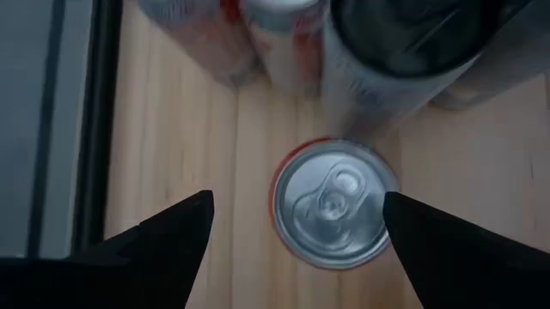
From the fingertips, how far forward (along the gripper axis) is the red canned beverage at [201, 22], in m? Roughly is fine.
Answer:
approximately 0.08 m
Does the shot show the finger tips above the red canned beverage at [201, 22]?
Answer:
no
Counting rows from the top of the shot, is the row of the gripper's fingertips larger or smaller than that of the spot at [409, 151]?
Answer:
larger
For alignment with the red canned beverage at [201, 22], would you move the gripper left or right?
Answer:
left
